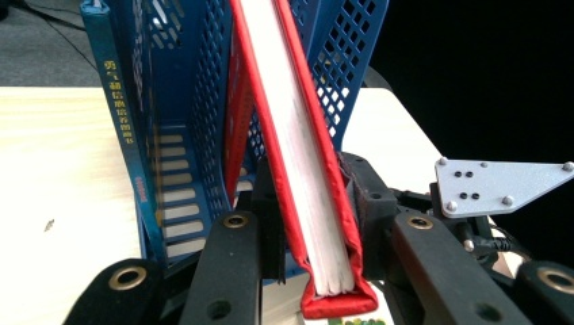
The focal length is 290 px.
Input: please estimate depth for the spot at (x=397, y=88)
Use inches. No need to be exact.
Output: 66 inches.
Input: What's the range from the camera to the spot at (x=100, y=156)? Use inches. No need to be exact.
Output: 15 inches.
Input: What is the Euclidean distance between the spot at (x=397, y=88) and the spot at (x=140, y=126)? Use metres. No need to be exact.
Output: 1.73 metres.
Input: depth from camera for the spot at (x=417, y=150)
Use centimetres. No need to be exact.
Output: 62 centimetres.
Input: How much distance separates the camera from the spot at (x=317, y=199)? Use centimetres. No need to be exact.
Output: 8 centimetres.
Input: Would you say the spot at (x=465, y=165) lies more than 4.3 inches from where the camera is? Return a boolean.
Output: True
